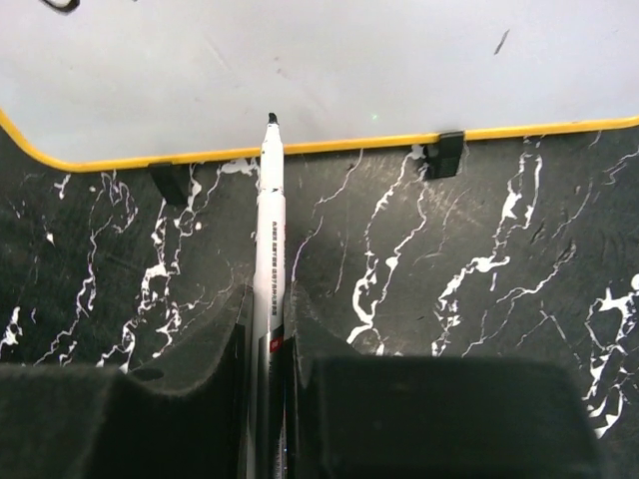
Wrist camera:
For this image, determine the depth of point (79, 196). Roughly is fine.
around 27 centimeters

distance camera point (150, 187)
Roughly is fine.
around 27 centimeters

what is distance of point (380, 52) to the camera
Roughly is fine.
around 19 centimeters

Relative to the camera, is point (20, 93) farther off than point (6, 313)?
no

